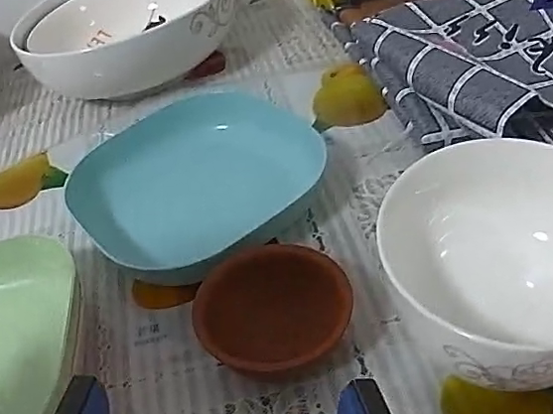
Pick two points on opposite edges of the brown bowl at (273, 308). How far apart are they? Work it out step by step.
Real size ≈ 7.1 cm
Opposite edges: (193, 310), (351, 310)
Size in the image = 351 − 193 = 158 px
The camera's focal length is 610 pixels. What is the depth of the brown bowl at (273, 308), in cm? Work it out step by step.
Distance = focal length × real size ÷ size in the image = 610 × 7.1 ÷ 158 = 27.4 cm
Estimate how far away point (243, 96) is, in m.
0.40
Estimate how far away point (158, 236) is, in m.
0.35
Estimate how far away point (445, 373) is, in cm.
25.6
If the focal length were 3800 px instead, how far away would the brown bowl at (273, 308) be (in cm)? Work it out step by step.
Distance = focal length × real size ÷ size in the image = 3800 × 7.1 ÷ 158 = 170.8 cm
